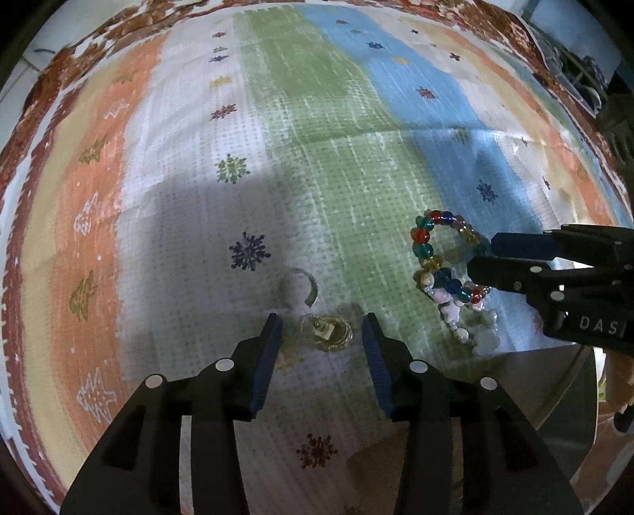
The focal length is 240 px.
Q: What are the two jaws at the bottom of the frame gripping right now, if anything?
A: Nothing, they're open.
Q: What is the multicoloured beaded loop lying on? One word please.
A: Cloth
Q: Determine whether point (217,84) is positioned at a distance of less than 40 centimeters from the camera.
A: Yes
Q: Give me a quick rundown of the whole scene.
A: A cloth with orange, white, green and blue stripes and small printed motifs covers the surface. Beaded jewellery and a small shiny gold-toned piece lie on it. Black gripper jaws come in from the bottom, and another black gripper reaches in from the right.
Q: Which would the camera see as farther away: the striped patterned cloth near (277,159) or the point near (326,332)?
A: The striped patterned cloth
